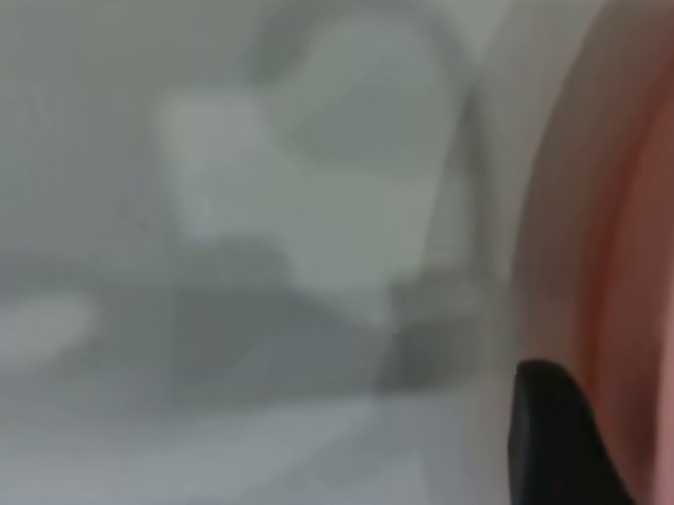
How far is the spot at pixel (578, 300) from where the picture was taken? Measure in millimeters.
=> 153 mm
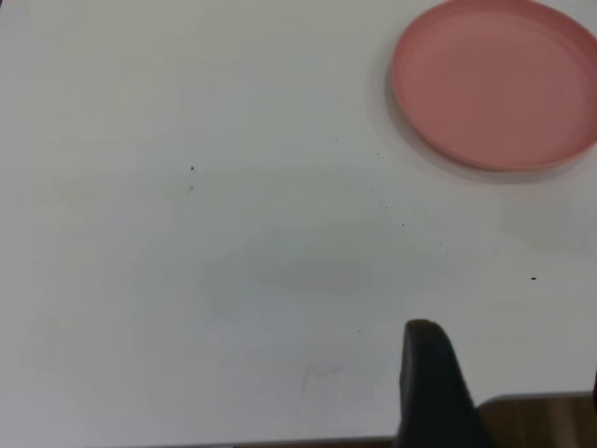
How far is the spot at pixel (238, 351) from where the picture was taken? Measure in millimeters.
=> 428 mm
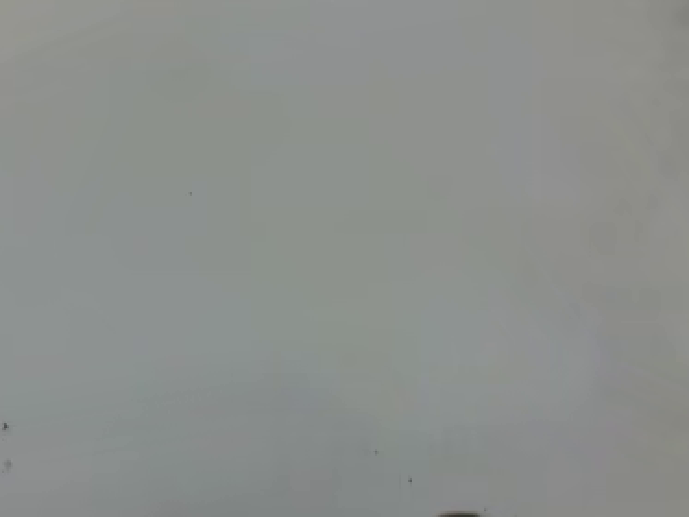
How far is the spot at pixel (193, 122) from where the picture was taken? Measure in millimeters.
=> 630 mm
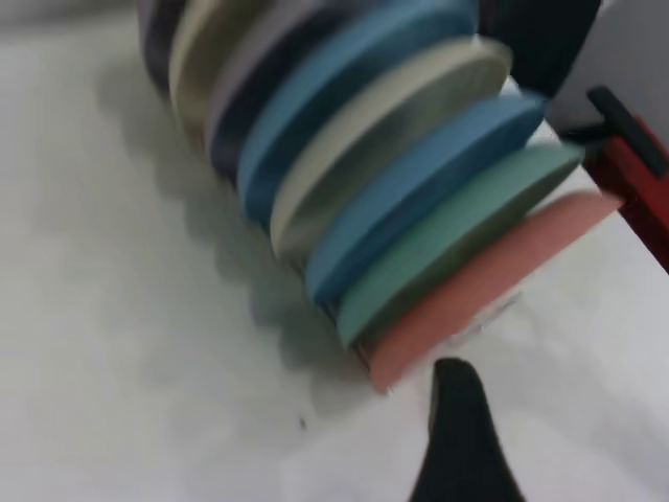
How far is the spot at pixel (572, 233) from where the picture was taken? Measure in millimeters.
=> 353 mm
